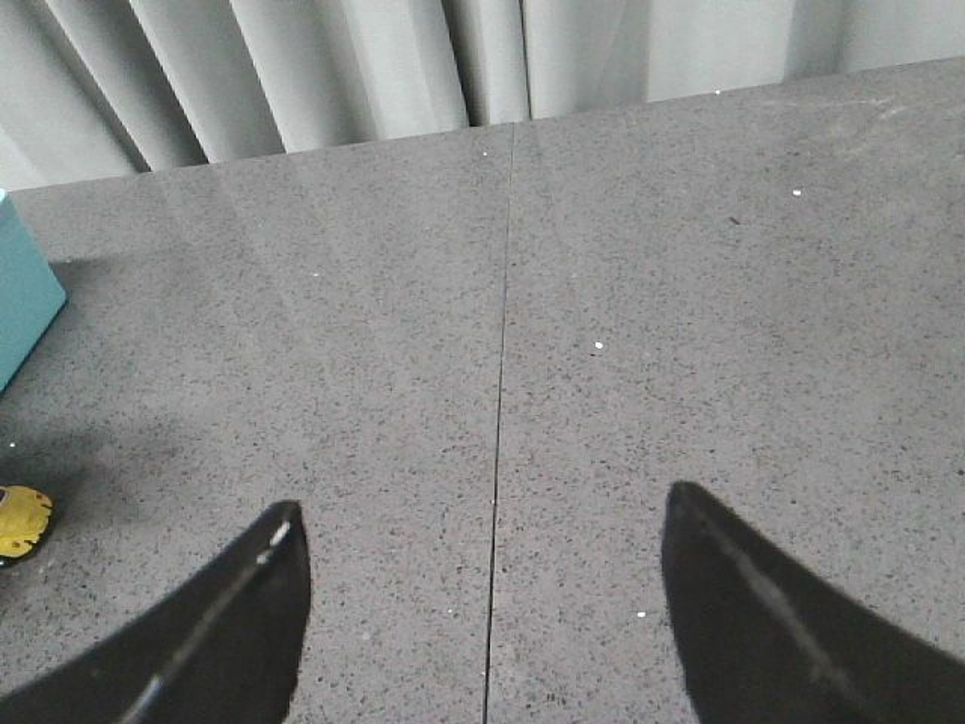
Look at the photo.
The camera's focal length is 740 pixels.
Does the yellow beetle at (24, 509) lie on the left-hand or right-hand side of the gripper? left
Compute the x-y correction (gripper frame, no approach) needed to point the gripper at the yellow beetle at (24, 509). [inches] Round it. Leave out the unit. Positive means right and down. [-11, 7]
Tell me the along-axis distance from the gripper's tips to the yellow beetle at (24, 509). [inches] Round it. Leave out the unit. 11
